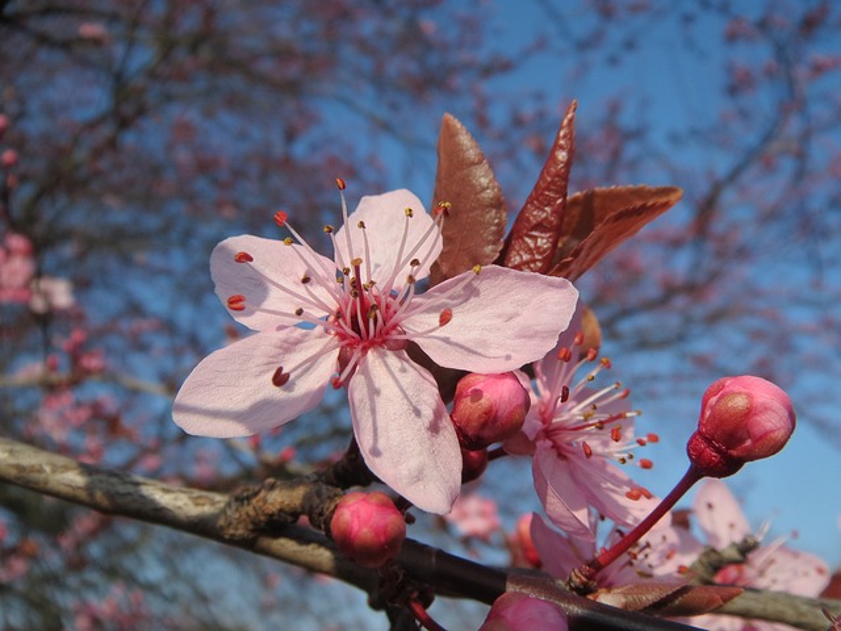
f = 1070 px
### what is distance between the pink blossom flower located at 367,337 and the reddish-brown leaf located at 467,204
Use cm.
Straight line: 1.0 centimeters.

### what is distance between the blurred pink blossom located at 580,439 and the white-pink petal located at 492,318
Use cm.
Straight line: 1.1 centimeters.

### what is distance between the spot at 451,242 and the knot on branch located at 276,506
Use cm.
Straight line: 1.9 centimeters.

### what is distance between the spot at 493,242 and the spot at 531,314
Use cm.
Straight line: 0.5 centimeters.

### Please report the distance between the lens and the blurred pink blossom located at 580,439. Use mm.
Its depth is about 68 millimeters.

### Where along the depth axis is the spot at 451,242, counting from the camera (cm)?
I'd estimate 6.5 centimeters.

